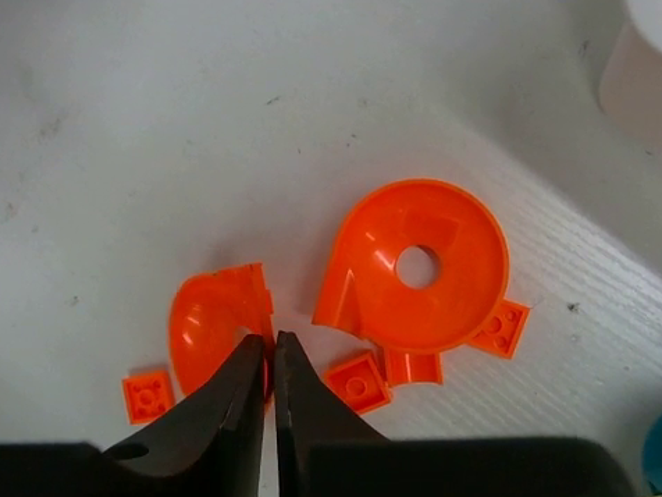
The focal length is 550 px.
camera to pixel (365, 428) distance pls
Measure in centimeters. 8.3 centimeters
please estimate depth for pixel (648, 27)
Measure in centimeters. 10.1 centimeters
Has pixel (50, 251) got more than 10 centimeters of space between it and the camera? yes
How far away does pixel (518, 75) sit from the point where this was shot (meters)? 0.165 meters
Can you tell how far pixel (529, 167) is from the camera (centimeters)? 16.3 centimeters
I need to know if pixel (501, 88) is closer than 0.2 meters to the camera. yes
